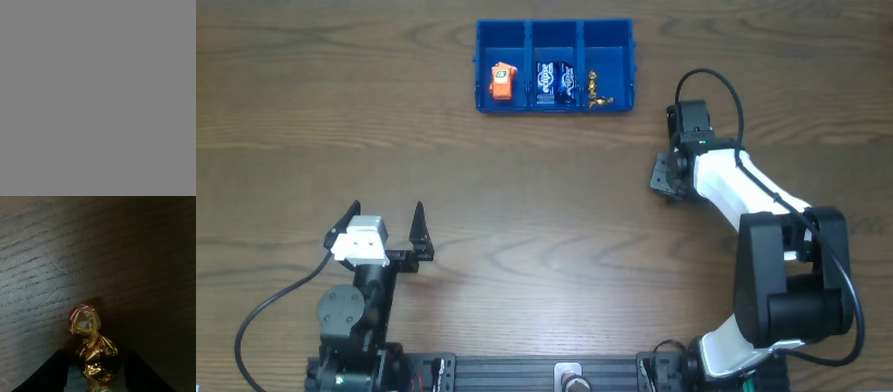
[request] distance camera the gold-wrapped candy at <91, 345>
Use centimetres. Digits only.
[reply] 8.3
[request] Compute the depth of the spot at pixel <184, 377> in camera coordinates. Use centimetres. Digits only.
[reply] 10.4
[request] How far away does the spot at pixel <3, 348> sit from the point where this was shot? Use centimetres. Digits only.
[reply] 9.6
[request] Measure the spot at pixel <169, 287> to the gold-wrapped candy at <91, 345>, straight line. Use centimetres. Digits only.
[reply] 5.0
